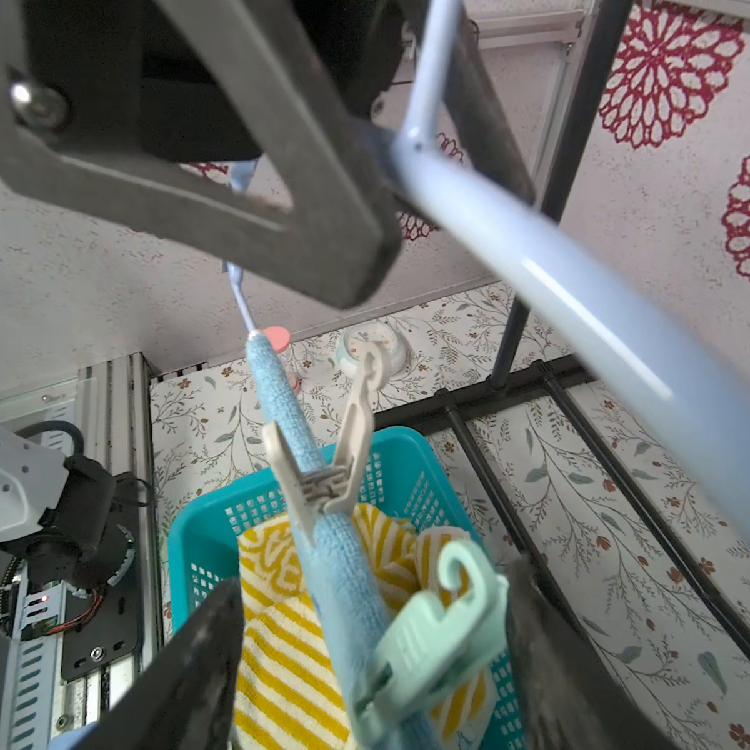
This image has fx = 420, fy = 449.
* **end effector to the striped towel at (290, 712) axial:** 4.8 inches.
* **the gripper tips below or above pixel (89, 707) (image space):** Above.
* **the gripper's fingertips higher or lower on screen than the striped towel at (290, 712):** Higher.
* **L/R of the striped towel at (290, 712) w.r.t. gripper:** Left.
